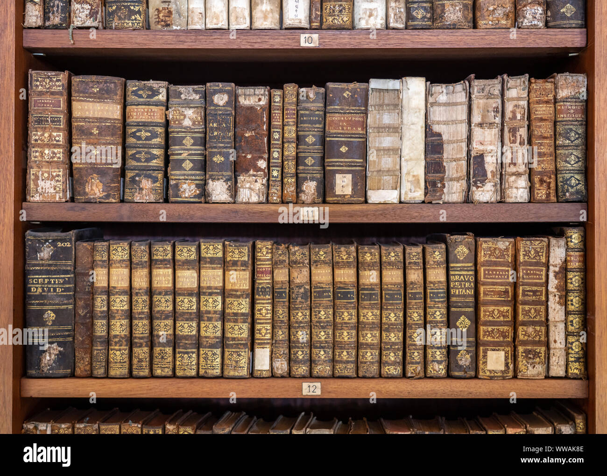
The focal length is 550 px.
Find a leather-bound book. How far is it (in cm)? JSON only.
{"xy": [576, 302], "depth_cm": 86.8}
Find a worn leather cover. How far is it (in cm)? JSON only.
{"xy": [495, 307], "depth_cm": 87.0}
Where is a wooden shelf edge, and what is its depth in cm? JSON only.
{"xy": [297, 385], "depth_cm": 86.6}
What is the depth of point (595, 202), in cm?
85.1
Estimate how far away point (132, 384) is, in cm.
86.3
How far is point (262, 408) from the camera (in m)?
1.071
